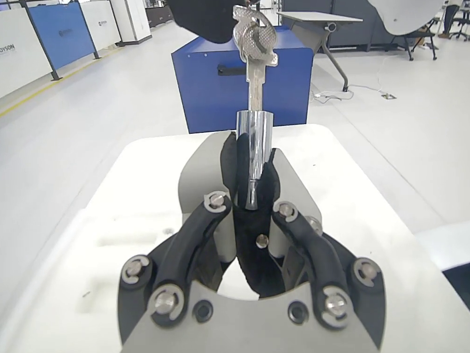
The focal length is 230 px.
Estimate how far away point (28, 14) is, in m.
2.875
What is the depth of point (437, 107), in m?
2.144
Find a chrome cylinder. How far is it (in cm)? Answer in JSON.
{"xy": [256, 124], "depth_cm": 11.1}
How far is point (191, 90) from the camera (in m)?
0.686
